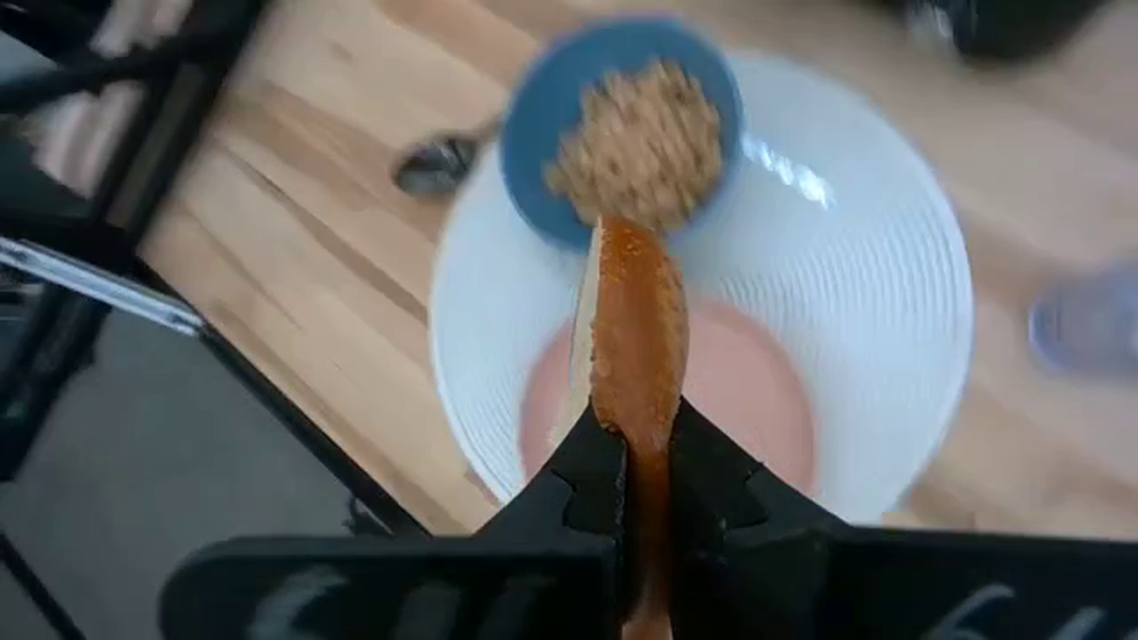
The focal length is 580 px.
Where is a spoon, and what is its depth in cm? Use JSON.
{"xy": [432, 169], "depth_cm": 44.5}
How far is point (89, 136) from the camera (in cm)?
57.9
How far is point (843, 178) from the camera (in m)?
0.374
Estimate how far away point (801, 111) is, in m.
0.385
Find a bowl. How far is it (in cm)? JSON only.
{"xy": [623, 43], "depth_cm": 36.6}
